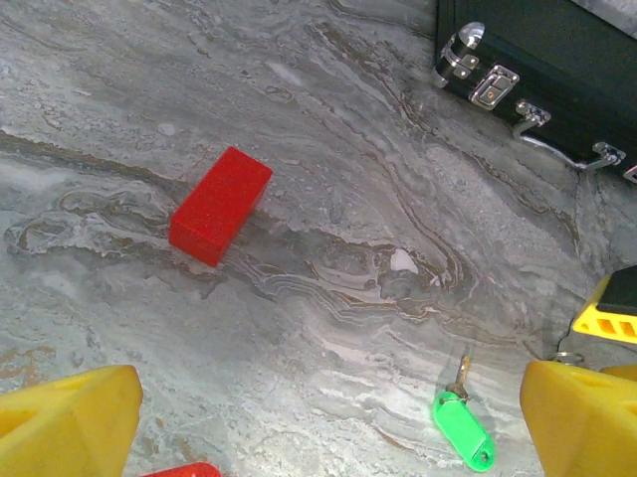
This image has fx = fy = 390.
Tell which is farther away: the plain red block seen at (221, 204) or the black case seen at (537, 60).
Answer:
black case
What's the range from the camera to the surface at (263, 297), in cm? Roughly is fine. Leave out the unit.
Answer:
22
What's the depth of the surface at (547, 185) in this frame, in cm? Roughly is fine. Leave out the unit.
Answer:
38
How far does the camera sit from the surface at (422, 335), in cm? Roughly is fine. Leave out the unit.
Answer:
25
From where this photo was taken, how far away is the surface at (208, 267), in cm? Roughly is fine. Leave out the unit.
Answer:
22
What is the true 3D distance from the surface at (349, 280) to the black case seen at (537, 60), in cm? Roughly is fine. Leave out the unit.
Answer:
27
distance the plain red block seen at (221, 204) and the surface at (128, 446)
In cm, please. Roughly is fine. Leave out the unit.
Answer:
13
